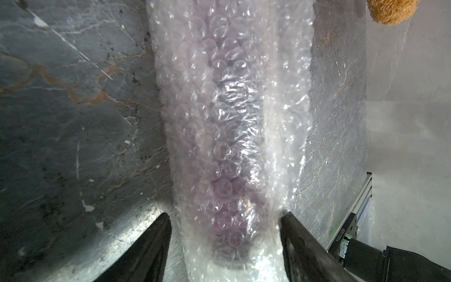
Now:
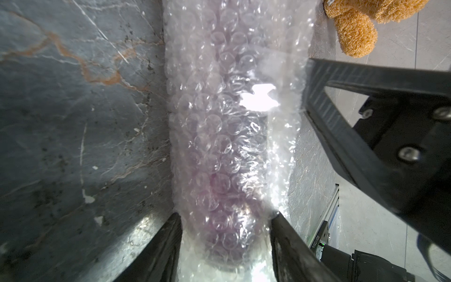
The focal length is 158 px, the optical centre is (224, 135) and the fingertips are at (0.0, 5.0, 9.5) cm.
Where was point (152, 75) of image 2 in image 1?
[138, 87]
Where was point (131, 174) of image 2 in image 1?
[126, 183]
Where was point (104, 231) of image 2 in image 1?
[106, 234]
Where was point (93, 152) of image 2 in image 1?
[88, 167]
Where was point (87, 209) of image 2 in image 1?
[88, 217]
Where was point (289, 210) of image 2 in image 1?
[305, 205]
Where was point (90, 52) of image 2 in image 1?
[74, 75]
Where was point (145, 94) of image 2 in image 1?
[132, 107]
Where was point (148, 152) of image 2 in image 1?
[141, 161]
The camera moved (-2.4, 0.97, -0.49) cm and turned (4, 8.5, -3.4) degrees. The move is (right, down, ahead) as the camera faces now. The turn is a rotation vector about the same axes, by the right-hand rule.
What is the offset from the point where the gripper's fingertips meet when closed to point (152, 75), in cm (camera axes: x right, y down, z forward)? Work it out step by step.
Same point in image 1: (138, 87)
Lens distortion: small
With the camera's turn undone = (138, 87) rotated by (-4, -8.5, 3.4) degrees = (110, 89)
Shift in x = 110 − 152 = -42 px
Pixels from centre = 110 − 224 = -114 px
Depth = (focal length × move right − pixels from centre × move ahead) ÷ shift = (158 × (-2.4) − (-114) × (-0.49)) ÷ (-42) = (-379.2 − 55.86) ÷ (-42) = -435.06 ÷ (-42) = 10.4 cm
Right of the camera ≈ -4.8 cm
Down from the camera ≈ -3.7 cm
From the fingertips = (right, down, depth) − fingertips = (-4.8, -3.7, 10.4) − (0.0, 5.0, 9.5) = (-4.8, -8.7, 0.9) cm
Between the fingers? no
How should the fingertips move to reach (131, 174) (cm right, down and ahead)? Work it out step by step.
Same point in image 1: (126, 183)
Lens distortion: small
With the camera's turn undone = (126, 183) rotated by (-4, -8.5, 3.4) degrees = (83, 194)
Shift in x = 83 − 131 = -48 px
Pixels from centre = 83 − 224 = -141 px
Depth = (focal length × move right − pixels from centre × move ahead) ÷ shift = (158 × (-2.4) − (-141) × (-0.49)) ÷ (-48) = (-379.2 − 69.09) ÷ (-48) = -448.29 ÷ (-48) = 9.3 cm
Right of the camera = (x − centre x) × depth ÷ focal length = (131 − 224) × 9.3 ÷ 158 = -5.5 cm
Down from the camera = (y − centre y) × depth ÷ focal length = (174 − 135) × 9.3 ÷ 158 = 2.3 cm
From the fingertips = (right, down, depth) − fingertips = (-5.5, 2.3, 9.3) − (0.0, 5.0, 9.5) = (-5.5, -2.7, -0.2) cm
Between the fingers? no
